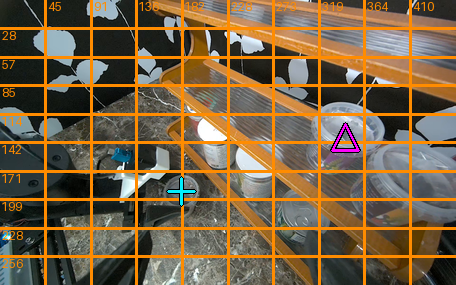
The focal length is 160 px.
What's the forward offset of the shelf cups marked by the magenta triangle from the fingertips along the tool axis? 0.101 meters
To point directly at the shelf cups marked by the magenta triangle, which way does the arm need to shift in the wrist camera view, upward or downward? up
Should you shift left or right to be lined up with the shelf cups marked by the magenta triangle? right
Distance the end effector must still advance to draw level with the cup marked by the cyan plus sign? 0.196 meters
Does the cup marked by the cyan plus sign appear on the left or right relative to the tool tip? left
